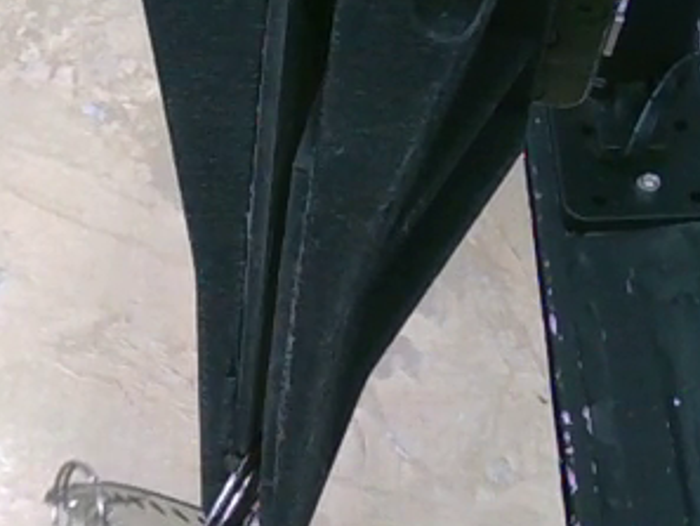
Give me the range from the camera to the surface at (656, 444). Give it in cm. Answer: The camera is 38.8cm from the surface at (656, 444).
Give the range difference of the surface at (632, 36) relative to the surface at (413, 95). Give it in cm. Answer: It's 35.3cm deeper.
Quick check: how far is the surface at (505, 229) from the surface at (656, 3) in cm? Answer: Around 11.2cm, point to point.
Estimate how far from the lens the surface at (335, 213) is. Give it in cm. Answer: 12.2cm.
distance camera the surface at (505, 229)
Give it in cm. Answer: Close to 45.6cm.
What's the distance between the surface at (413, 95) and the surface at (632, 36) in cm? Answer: Straight line: 38.0cm.
